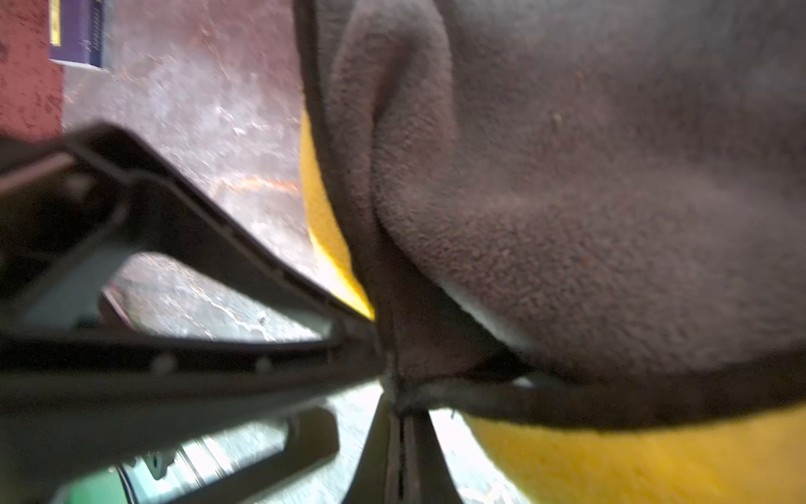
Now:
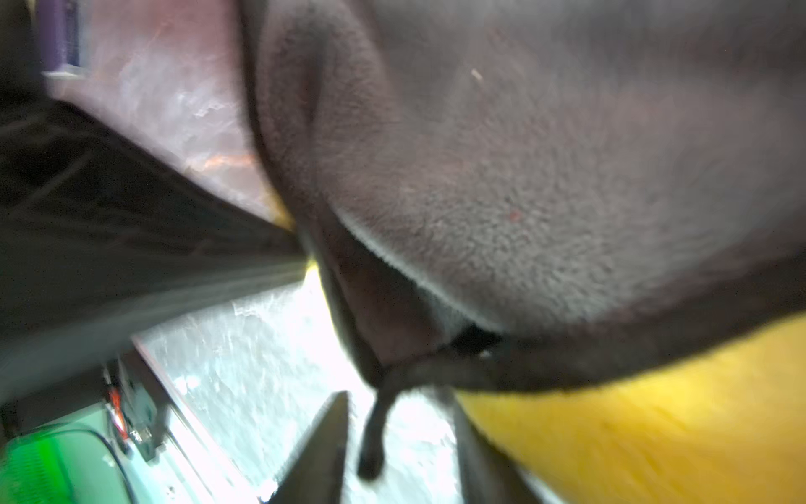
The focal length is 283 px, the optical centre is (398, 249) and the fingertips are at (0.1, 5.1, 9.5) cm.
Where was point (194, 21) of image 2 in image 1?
[240, 34]
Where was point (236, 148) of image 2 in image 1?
[279, 171]
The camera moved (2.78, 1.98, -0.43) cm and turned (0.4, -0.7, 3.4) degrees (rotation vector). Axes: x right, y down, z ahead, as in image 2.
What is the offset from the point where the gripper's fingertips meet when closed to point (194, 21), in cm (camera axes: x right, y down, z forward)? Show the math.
In image 1: (240, 34)
Lens distortion: small
Corrected for the turn = (240, 34) rotated by (-0.4, 0.7, -3.4) degrees = (233, 48)
Parallax in x = 233 - 194 = 39 px
Pixels from centre = 233 - 398 = -165 px
Depth = (focal length × move right - pixels from centre × move ahead) / parallax = (283 × 2.78 - (-165) × (-0.43)) / 39 = (786.74 - 70.95) / 39 = 715.79 / 39 = 18.4 cm
Right of the camera ≈ -13.3 cm
Down from the camera ≈ -13.9 cm
Offset = (right, down, depth) - fingertips = (-13.3, -13.9, 18.4) - (0.1, 5.1, 9.5) = (-13.4, -19.0, 8.9) cm
Between the fingers? no
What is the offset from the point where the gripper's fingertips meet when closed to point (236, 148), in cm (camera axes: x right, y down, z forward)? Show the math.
In image 1: (279, 171)
Lens distortion: small
Corrected for the turn = (279, 171) rotated by (-0.4, 0.7, -3.4) degrees = (279, 181)
Parallax in x = 279 - 236 = 43 px
Pixels from centre = 279 - 398 = -119 px
Depth = (focal length × move right - pixels from centre × move ahead) / parallax = (283 × 2.78 - (-119) × (-0.43)) / 43 = (786.74 - 51.17) / 43 = 735.57 / 43 = 17.1 cm
Right of the camera ≈ -9.8 cm
Down from the camera ≈ -5.7 cm
Offset = (right, down, depth) - fingertips = (-9.8, -5.7, 17.1) - (0.1, 5.1, 9.5) = (-9.9, -10.8, 7.6) cm
Between the fingers? no
